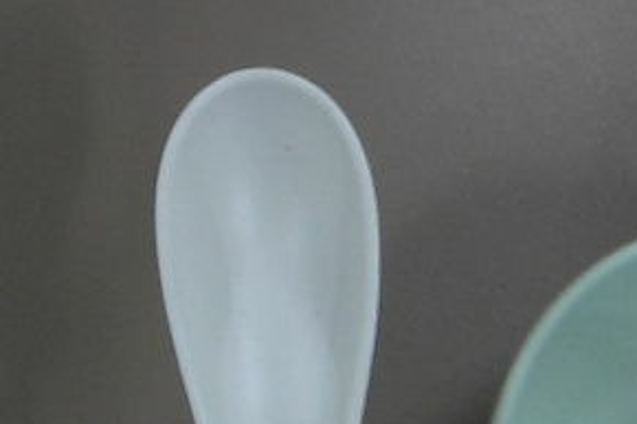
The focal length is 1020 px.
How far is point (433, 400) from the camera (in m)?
0.277
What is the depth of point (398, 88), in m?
0.314
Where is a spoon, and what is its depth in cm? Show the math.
Location: (266, 201)
Endpoints: (171, 334), (373, 326)
Size in pixels = √((373 - 171)² + (334 - 326)²) = 202 px
Actual size ≈ 4.0 cm
Depth = focal length · actual size / size in pixels = 1020 · 4.0 / 202 = 20.2 cm
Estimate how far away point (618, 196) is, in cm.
30.3
